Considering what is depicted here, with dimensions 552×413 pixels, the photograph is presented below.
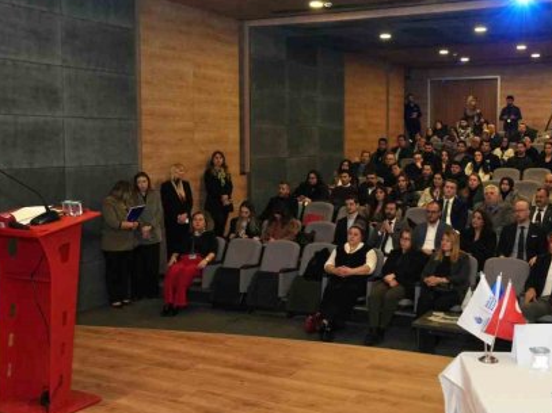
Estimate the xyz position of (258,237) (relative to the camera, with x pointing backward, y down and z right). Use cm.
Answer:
(-782, 35, -19)

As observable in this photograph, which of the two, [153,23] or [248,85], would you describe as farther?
[248,85]

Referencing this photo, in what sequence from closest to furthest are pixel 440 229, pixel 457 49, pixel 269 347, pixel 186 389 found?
pixel 186 389
pixel 269 347
pixel 440 229
pixel 457 49

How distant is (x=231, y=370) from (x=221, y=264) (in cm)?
246

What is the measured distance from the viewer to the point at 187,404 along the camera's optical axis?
4.19 meters

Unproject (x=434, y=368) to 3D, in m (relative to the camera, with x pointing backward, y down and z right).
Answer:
(-4.68, 1.12, 1.09)

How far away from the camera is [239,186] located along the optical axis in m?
10.2

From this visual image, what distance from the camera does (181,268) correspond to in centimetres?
701

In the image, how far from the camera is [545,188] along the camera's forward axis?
22.5 feet

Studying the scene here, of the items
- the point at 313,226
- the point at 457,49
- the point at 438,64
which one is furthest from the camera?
the point at 438,64

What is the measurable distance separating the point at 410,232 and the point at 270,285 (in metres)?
1.45

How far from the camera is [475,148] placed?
10.5 metres

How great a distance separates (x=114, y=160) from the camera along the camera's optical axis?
7949mm

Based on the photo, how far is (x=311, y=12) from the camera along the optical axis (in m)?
9.54

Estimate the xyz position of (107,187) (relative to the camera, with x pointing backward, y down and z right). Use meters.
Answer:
(-7.88, -0.22, -1.84)

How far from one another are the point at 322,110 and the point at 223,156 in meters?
3.43

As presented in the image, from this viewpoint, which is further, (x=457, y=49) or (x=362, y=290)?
(x=457, y=49)

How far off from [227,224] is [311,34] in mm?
3509

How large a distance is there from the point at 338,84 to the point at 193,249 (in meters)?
6.25

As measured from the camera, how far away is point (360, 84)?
1383cm

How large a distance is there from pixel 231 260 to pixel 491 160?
191 inches

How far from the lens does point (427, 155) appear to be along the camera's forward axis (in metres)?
10.7
